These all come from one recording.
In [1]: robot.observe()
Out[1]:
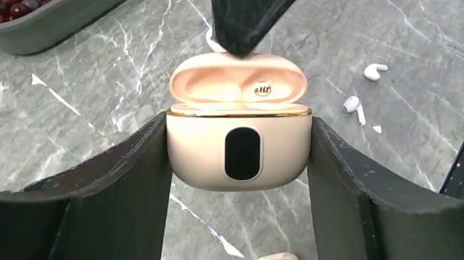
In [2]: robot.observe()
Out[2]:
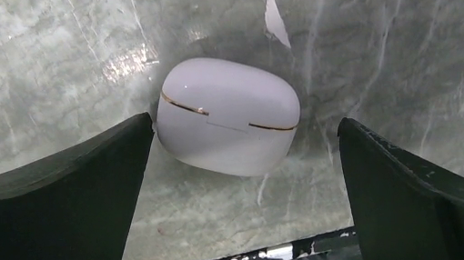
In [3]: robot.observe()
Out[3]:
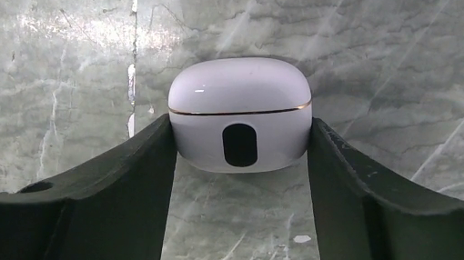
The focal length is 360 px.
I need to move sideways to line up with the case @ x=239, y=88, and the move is 0.001 m left.
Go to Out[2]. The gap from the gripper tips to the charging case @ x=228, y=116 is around 0.022 m.
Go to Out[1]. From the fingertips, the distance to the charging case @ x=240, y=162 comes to 0.029 m.
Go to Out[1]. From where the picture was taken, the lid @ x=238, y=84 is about 0.132 m away.
